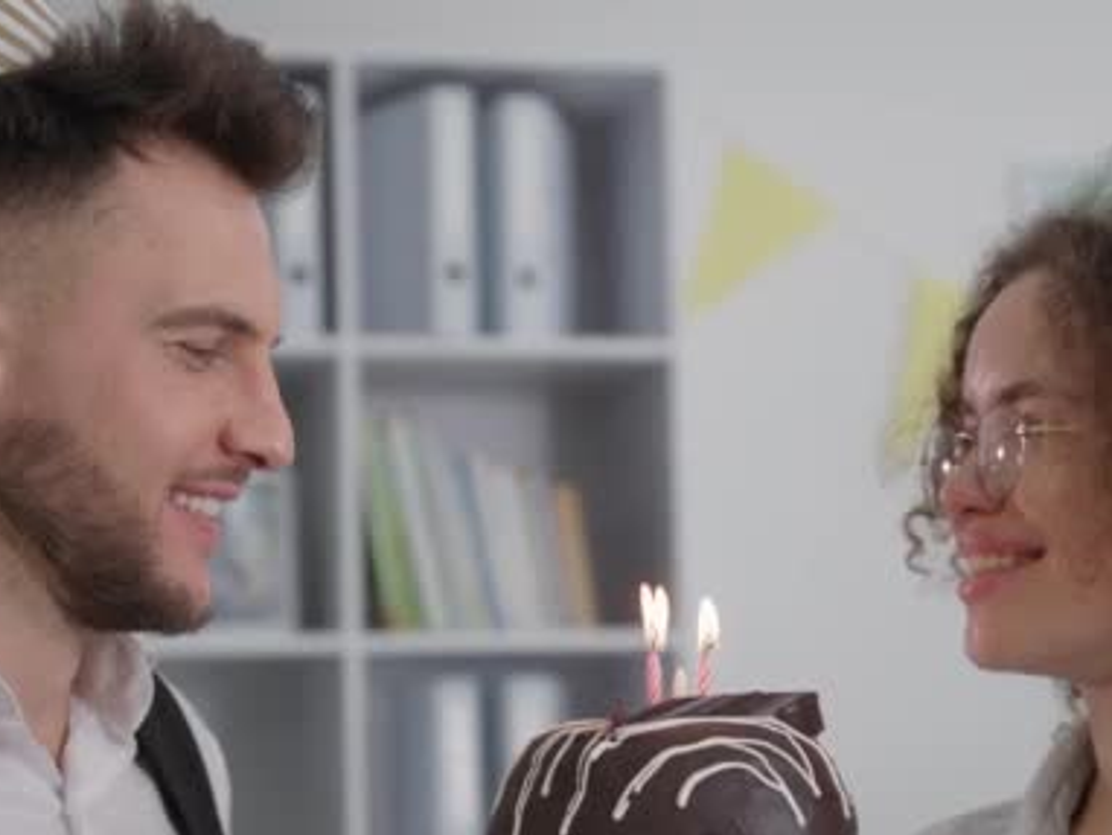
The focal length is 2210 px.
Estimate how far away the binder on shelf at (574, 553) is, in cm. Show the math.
Edge pixels: (565, 480), (585, 626)
Actual span: about 23.2 cm
Apparent span = sqrt((585 - 565)^2 + (626 - 480)^2) = 147 px
Distance = focal length * actual span / apparent span = 2210 * 23.2 / 147 = 348.8 cm
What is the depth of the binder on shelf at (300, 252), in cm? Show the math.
Edge pixels: (308, 171), (314, 335)
Actual span: about 24.6 cm
Apparent span = sqrt((314 - 308)^2 + (335 - 171)^2) = 164 px
Distance = focal length * actual span / apparent span = 2210 * 24.6 / 164 = 331.5 cm
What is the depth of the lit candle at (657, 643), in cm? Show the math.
Edge pixels: (648, 583), (656, 703)
Actual span: about 8.0 cm
Apparent span = sqrt((656 - 648)^2 + (703 - 583)^2) = 120 px
Distance = focal length * actual span / apparent span = 2210 * 8.0 / 120 = 147.3 cm
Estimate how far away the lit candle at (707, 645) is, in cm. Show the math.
Edge pixels: (708, 597), (705, 693)
Actual span: about 6.5 cm
Apparent span = sqrt((708 - 705)^2 + (693 - 597)^2) = 96 px
Distance = focal length * actual span / apparent span = 2210 * 6.5 / 96 = 149.6 cm
